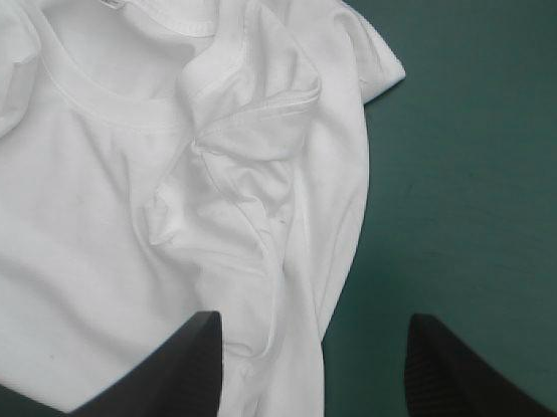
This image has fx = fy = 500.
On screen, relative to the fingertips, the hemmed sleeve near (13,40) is higher.
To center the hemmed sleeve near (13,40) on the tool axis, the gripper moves 20.8 centimeters to the left and 6.5 centimeters up.
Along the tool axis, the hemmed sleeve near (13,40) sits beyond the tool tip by 26.7 centimeters.
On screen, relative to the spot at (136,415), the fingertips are higher.
